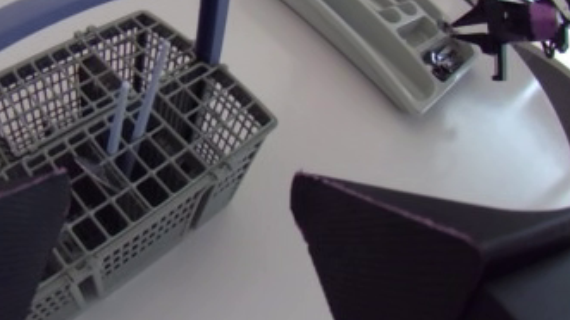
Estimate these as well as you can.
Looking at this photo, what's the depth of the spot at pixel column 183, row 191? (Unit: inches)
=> 8.4 inches or so.
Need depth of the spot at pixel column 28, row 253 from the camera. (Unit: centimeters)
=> Estimated at 7.4 centimeters.
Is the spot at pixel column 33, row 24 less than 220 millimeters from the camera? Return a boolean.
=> true
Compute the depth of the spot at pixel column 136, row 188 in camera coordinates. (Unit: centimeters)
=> 21.0 centimeters, roughly.
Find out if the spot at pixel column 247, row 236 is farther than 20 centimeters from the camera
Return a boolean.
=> true
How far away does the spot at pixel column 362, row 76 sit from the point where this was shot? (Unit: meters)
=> 0.525 meters.
